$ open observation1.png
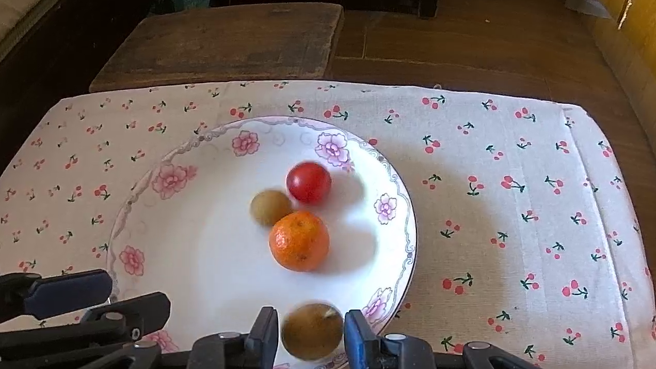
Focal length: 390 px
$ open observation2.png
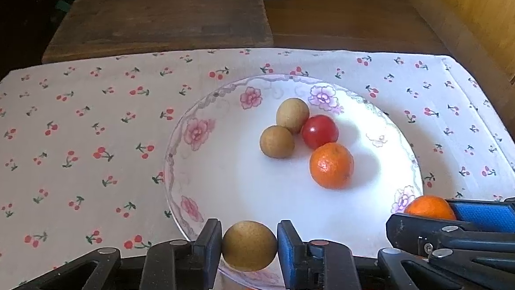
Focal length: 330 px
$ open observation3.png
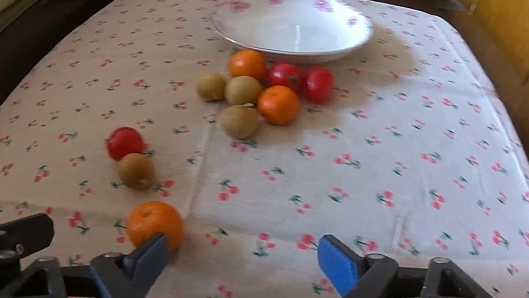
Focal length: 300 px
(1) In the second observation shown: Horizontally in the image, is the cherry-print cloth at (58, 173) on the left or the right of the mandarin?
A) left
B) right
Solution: A) left
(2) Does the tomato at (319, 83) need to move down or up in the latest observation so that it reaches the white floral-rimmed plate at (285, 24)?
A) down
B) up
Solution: B) up
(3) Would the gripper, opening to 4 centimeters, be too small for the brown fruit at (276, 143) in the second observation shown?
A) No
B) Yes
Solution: A) No
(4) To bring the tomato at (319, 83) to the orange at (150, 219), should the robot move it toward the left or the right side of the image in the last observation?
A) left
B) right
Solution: A) left
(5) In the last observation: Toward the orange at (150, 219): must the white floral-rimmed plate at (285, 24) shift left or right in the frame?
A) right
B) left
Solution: B) left
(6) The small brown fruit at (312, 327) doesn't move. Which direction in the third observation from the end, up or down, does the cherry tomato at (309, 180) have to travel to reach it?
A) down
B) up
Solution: A) down
